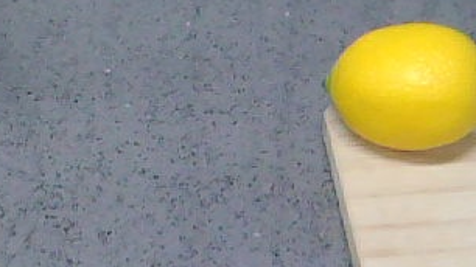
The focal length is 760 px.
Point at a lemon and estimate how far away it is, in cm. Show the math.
Position in the image: (413, 84)
Opposite edges: (387, 27), (437, 144)
Apparent span = sqrt((437 - 387)^2 + (144 - 27)^2) = 127 px
Physical span ≈ 6.6 cm
Depth = focal length * physical span / apparent span = 760 * 6.6 / 127 = 39.5 cm
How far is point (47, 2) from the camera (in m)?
0.562
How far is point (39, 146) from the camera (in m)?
0.452
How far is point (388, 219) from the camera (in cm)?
38.9
